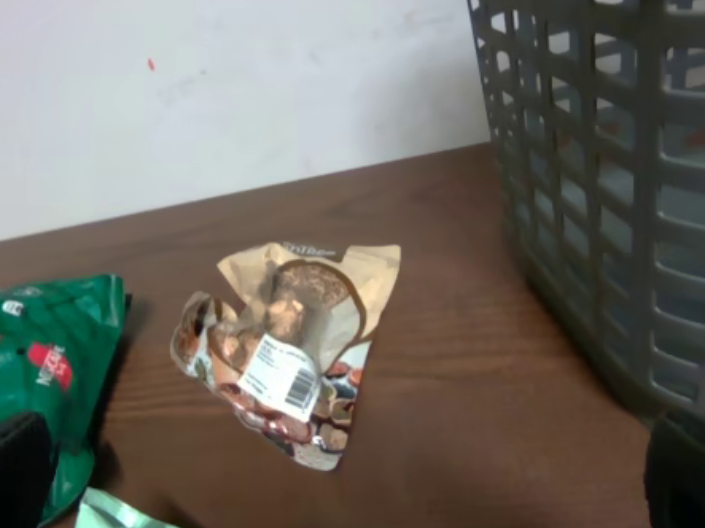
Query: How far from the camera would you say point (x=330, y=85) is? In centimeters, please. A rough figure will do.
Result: 57 cm.
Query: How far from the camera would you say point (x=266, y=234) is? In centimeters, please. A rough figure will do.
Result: 52 cm.
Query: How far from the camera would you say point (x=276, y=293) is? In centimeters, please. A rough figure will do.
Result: 36 cm.
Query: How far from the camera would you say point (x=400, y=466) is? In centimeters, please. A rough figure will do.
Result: 28 cm.
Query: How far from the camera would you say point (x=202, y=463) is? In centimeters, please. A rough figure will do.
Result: 30 cm.
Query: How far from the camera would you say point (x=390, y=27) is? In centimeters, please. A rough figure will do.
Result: 54 cm.
